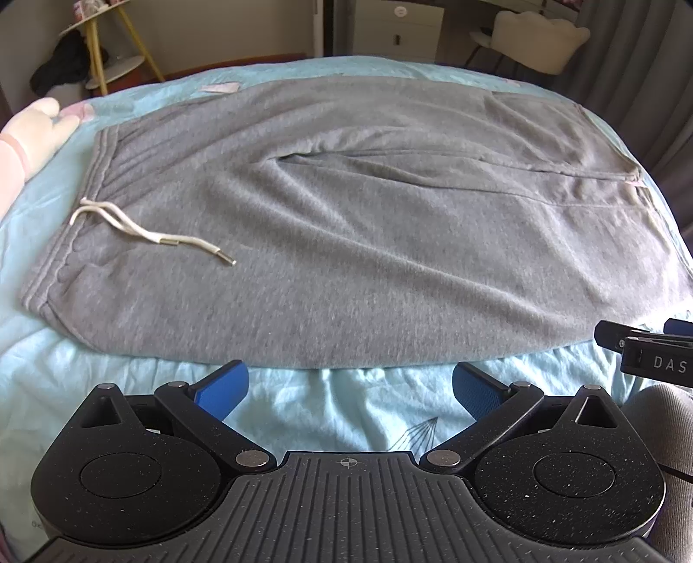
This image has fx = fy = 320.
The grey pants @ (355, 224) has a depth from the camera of 0.329 m.
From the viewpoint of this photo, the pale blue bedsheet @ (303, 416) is 0.235 m away.
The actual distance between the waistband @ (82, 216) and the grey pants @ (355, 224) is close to 0.366 m.
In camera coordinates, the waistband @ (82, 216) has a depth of 0.319 m.
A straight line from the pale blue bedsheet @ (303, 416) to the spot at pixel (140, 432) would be 0.186 m long.
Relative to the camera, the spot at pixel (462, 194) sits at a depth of 0.361 m.
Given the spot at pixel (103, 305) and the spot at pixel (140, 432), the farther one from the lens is the spot at pixel (103, 305).
